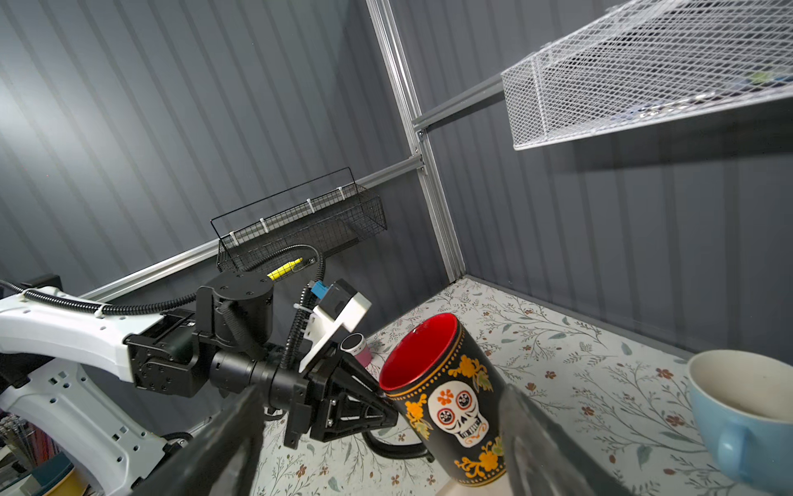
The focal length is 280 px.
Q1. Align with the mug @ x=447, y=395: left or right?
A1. Right

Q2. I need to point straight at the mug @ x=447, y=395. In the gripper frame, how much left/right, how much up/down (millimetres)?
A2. 52 mm to the right and 125 mm down

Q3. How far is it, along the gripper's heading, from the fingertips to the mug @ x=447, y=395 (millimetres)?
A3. 94 mm

